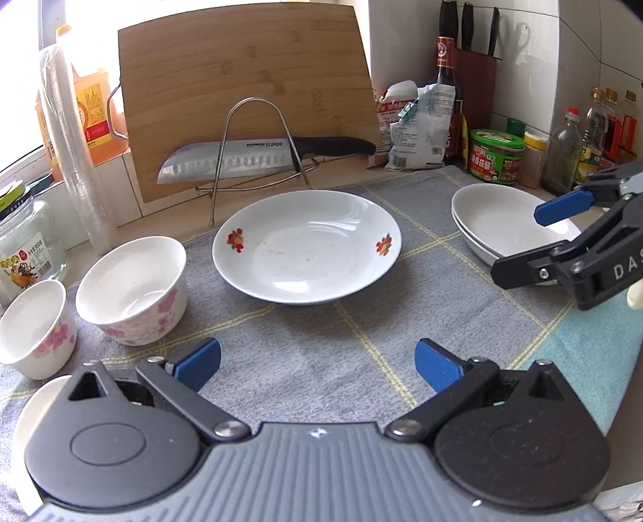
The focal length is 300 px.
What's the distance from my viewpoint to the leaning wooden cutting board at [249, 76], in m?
0.322 meters

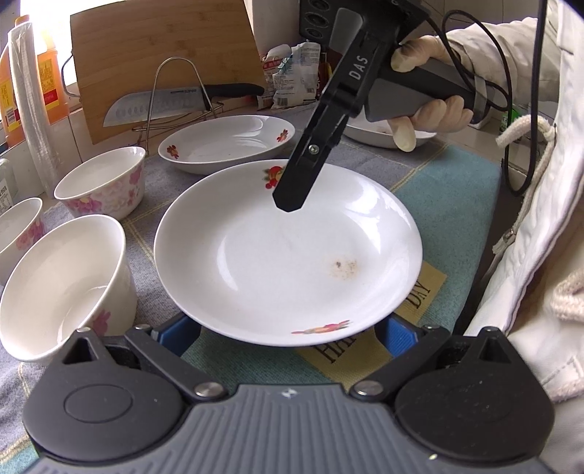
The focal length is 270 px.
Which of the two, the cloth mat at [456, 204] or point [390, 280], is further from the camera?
The cloth mat at [456, 204]

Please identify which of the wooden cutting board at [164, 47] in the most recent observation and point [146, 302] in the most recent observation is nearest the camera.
Point [146, 302] in the most recent observation

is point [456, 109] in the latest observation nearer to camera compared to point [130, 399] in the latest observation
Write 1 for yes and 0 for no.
0

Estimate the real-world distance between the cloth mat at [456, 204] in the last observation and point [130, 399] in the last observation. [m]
0.324 meters

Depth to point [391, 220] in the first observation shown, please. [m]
0.294 meters

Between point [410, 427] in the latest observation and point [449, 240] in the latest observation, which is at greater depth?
Point [449, 240] in the latest observation

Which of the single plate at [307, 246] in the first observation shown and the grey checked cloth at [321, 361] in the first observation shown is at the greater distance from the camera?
The single plate

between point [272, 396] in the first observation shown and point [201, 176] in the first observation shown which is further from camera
Point [201, 176] in the first observation shown

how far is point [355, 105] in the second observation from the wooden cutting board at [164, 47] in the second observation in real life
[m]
0.423 meters

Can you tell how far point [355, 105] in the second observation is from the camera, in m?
0.116 meters

